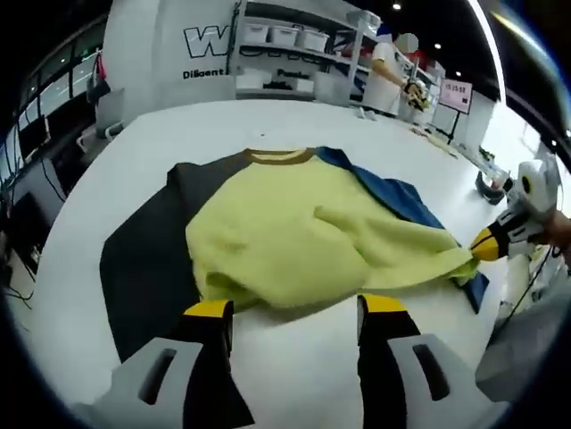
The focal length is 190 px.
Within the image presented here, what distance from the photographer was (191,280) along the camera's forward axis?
14.3cm

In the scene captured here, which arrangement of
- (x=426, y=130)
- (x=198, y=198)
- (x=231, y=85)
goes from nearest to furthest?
(x=198, y=198) → (x=231, y=85) → (x=426, y=130)

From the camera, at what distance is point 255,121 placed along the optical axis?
51.4cm

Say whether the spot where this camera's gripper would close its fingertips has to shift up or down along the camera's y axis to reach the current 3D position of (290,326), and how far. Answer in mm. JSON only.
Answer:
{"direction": "down", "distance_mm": 40}

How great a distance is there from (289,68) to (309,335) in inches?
117.81

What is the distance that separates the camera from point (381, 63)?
37.27 inches

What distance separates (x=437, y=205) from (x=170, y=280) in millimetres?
467

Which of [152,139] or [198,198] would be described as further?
[152,139]

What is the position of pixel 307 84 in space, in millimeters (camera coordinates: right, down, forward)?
(216, -1599, 1935)

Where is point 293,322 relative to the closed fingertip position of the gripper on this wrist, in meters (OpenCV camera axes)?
(0.005, 0.037, 0.012)

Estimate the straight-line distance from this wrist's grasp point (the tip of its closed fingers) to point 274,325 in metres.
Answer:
0.040

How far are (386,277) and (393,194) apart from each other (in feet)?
0.588

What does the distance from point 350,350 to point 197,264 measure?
154 mm

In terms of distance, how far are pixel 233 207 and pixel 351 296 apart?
16.3 centimetres

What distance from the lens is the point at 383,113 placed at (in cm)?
126.5

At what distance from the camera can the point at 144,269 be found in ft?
0.446

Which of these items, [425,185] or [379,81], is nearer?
[425,185]

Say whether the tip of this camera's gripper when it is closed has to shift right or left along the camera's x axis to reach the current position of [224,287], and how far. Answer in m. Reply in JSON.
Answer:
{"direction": "left", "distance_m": 0.050}

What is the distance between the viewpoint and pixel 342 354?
118mm

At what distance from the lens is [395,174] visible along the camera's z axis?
0.379m

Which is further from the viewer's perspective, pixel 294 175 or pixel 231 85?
pixel 231 85

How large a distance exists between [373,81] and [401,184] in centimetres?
134.2

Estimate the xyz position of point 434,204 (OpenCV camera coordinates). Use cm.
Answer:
(30.5, -2.1, 31.5)

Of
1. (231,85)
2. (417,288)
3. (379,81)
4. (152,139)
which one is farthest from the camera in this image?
(379,81)

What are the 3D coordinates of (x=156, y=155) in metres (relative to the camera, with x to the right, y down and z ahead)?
(-0.277, -0.121, 0.309)

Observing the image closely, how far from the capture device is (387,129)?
807mm

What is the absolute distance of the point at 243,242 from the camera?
7.04 inches
